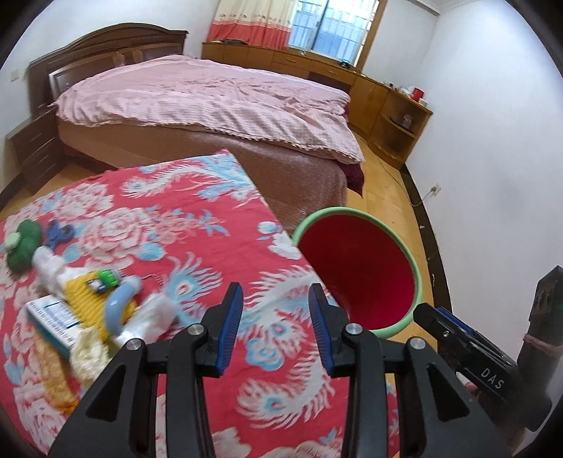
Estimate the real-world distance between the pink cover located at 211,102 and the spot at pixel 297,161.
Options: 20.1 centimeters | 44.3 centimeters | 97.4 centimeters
44.3 centimeters
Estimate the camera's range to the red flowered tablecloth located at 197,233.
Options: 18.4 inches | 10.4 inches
10.4 inches
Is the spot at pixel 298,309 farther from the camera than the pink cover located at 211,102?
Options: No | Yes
No
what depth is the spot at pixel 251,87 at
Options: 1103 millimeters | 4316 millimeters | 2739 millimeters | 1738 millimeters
1103 millimeters
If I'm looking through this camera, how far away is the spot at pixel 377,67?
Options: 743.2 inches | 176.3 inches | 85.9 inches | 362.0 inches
85.9 inches
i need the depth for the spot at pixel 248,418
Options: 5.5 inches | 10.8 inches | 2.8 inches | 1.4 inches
5.5 inches
